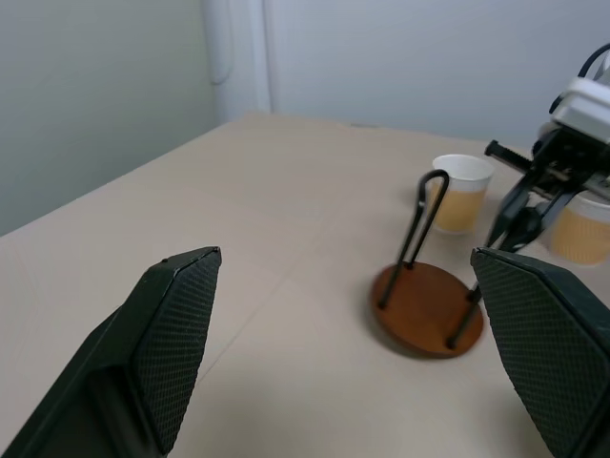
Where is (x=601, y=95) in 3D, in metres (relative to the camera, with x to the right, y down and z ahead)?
(0.161, -0.073, 0.201)

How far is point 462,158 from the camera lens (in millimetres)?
445

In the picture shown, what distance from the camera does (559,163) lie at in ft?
0.841

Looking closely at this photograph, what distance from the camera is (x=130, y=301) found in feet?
0.225

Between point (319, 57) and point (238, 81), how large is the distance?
0.228 m

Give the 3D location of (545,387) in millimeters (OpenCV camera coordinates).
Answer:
(46, 30, 71)

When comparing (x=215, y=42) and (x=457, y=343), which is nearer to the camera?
(x=457, y=343)

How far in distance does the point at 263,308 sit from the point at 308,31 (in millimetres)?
741

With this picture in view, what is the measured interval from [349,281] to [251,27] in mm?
762

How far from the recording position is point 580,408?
6.2cm

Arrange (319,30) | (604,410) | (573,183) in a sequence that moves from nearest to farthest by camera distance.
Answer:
(604,410) < (573,183) < (319,30)

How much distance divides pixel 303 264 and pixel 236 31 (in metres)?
0.745

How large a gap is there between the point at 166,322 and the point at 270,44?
974mm

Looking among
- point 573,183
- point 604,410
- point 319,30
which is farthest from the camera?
point 319,30

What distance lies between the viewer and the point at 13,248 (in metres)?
0.445

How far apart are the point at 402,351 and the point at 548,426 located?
10.01 inches

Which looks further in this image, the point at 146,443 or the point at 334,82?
the point at 334,82

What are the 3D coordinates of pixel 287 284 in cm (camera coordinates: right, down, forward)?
(-1.8, 5.5, 38.4)

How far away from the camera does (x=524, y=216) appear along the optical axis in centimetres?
26.8

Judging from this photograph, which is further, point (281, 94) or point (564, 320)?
point (281, 94)

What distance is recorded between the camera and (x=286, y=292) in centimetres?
37.5

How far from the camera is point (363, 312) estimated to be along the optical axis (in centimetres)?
34.8

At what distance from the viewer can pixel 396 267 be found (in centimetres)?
34.1
